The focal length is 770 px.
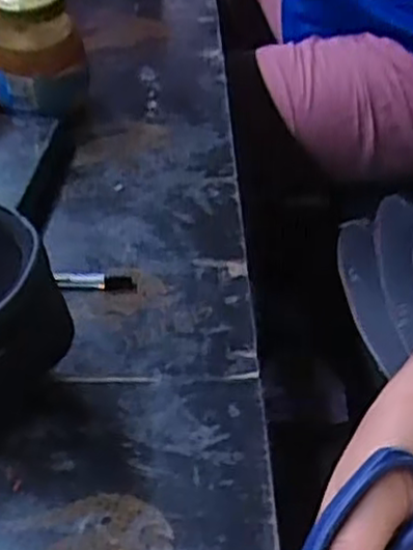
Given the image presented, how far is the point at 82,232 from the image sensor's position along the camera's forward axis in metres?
0.52

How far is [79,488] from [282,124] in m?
0.53

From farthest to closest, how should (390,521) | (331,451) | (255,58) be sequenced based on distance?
(331,451) → (255,58) → (390,521)

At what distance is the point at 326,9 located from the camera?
0.93m

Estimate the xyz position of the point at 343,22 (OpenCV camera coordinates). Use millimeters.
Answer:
(152, -275, 891)

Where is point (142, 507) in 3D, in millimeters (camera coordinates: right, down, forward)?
(-32, 115, 369)

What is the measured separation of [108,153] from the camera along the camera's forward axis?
586 millimetres

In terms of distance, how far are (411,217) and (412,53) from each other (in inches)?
8.40

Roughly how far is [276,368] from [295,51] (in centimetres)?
51.2

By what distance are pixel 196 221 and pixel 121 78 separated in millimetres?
183

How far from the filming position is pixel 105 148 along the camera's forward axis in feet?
1.93

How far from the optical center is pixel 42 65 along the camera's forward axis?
1.890ft

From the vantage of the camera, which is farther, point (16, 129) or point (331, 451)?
point (331, 451)

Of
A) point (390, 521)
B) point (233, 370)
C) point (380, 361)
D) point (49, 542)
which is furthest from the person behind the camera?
point (380, 361)

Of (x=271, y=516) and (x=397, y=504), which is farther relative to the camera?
(x=271, y=516)

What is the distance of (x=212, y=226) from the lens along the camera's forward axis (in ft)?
1.72

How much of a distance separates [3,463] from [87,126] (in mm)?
302

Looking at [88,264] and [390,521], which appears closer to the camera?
[390,521]

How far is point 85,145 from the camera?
1.957 feet

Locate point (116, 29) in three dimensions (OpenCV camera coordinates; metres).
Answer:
(-0.079, -0.214, 0.722)

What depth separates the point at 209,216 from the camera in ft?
1.74

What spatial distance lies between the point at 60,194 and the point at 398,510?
1.151ft

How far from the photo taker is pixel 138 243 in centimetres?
51.8
